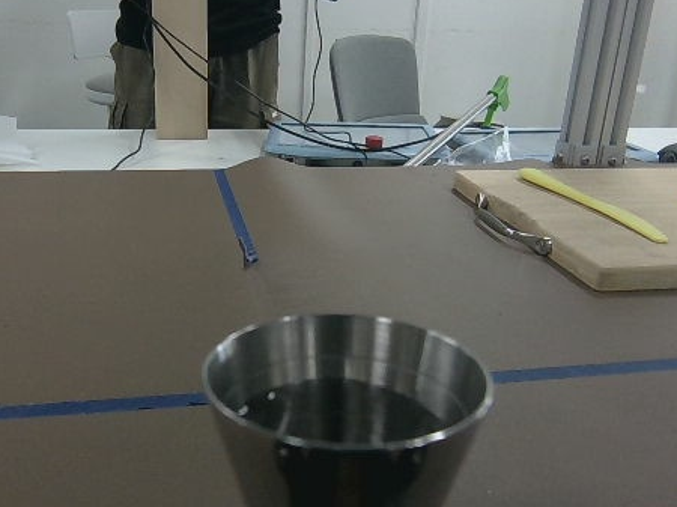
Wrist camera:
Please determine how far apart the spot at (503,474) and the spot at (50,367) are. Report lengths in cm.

21.7 centimeters

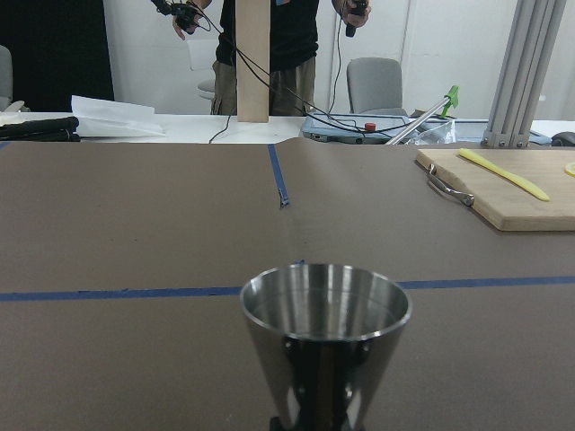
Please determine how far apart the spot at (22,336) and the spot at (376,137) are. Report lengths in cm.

92.6 centimeters

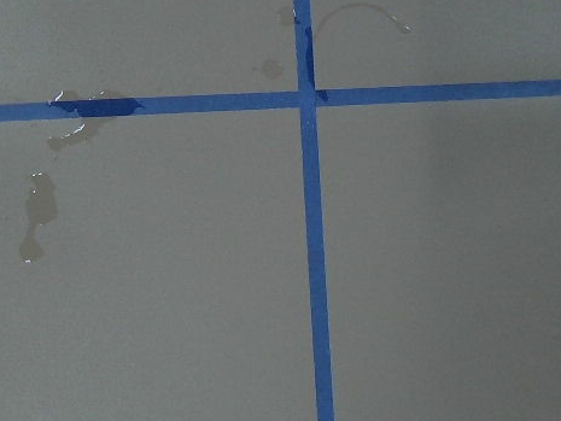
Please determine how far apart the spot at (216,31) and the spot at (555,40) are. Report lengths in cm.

20.5 centimeters

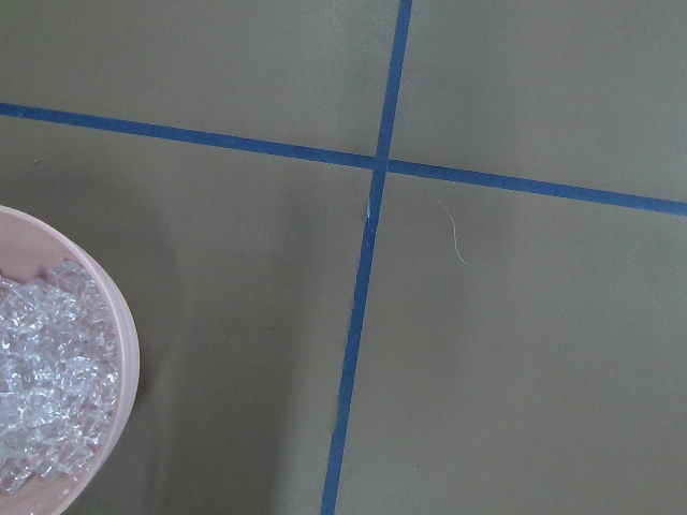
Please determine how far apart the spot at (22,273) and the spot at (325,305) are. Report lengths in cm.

22.3 centimeters

